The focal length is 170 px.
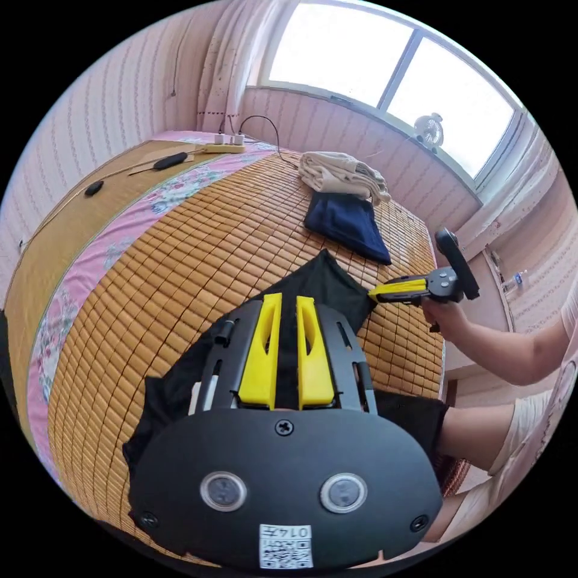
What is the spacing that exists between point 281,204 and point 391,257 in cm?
37.5

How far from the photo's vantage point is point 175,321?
25.2cm

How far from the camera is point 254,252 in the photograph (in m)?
0.359

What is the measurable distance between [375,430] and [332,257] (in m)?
0.382

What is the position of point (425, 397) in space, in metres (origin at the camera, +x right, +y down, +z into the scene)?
(0.323, 0.244, 0.284)

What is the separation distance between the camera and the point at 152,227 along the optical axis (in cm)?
32.5

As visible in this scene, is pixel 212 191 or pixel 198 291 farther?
pixel 212 191

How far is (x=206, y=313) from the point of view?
274 mm

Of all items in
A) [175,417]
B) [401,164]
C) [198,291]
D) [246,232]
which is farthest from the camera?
[401,164]

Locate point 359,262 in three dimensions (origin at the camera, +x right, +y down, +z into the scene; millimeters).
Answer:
(180, -87, 423)

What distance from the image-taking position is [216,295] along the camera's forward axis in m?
0.294

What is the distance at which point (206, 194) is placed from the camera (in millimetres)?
419

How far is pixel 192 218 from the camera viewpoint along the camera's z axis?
0.367m

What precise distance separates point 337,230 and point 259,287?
246mm

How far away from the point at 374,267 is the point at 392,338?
0.197m

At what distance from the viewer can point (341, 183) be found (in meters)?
0.429

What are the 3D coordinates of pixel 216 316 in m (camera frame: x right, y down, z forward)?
(-0.129, 0.036, 0.276)

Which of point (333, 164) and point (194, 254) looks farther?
point (333, 164)

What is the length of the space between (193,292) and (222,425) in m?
0.289

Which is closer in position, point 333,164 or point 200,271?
point 200,271

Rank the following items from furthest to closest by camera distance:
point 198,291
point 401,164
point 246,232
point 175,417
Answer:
point 401,164, point 246,232, point 198,291, point 175,417

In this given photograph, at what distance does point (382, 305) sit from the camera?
37.3 centimetres

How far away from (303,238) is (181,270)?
0.961 ft
